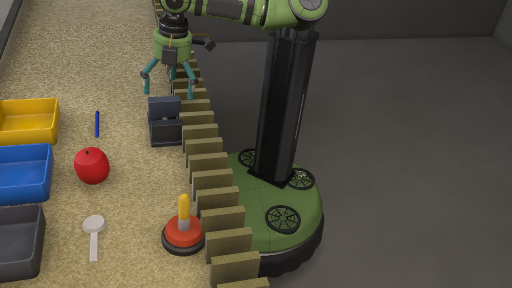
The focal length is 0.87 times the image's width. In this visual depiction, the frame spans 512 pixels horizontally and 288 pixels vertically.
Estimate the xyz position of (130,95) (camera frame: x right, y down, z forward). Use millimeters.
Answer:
(-339, -131, 1211)

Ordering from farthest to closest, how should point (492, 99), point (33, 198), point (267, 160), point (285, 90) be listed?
1. point (492, 99)
2. point (267, 160)
3. point (285, 90)
4. point (33, 198)

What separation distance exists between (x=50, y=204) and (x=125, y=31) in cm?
81.7

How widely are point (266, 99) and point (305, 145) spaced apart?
0.880 metres

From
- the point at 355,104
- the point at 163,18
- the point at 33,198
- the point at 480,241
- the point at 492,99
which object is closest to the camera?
the point at 33,198

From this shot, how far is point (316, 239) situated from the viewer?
1779 mm

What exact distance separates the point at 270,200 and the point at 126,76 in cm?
76.6

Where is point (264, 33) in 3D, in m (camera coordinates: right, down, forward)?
(0.065, -0.850, 3.452)

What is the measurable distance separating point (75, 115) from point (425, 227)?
162.0 cm

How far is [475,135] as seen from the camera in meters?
2.724

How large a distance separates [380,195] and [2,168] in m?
1.724

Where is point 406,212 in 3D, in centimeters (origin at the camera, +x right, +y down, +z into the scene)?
(71.5, 32.6, 213.4)

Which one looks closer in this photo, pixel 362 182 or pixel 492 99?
pixel 362 182

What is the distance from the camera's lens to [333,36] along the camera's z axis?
11.889 ft

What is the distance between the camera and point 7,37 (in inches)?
51.61

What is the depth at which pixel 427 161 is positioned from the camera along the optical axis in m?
2.470

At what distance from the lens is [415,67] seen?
11.124 ft

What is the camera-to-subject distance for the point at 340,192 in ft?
7.221

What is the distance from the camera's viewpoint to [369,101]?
2.924 metres

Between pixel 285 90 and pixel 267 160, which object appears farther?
pixel 267 160

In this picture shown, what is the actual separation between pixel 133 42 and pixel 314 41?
59.5 cm

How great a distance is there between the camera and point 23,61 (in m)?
1.299

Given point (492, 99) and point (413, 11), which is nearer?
point (492, 99)
